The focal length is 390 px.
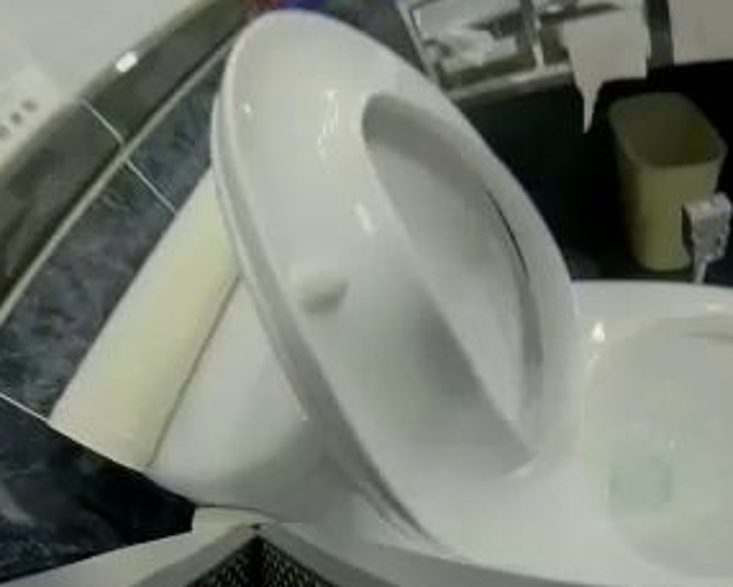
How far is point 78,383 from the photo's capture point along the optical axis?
0.21m

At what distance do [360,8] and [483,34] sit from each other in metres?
0.17

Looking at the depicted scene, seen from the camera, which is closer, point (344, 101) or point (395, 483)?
point (395, 483)

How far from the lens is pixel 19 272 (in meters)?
0.21

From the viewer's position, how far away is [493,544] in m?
0.22

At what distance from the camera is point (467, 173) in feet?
1.03

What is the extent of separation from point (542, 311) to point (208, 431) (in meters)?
0.32

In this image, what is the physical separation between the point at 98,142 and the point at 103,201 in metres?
0.06

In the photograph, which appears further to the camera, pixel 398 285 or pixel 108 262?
pixel 108 262

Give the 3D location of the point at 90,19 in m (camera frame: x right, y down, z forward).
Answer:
(-0.240, -0.277, 0.272)

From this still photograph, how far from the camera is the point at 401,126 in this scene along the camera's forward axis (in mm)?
257

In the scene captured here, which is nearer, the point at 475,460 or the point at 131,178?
the point at 475,460

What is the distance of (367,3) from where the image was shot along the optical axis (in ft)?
1.59

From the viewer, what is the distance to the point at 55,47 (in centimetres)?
24.0

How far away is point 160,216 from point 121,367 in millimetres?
168

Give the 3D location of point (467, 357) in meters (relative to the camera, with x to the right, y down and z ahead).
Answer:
(0.052, 0.031, 0.199)

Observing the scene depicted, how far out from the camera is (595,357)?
44.2cm
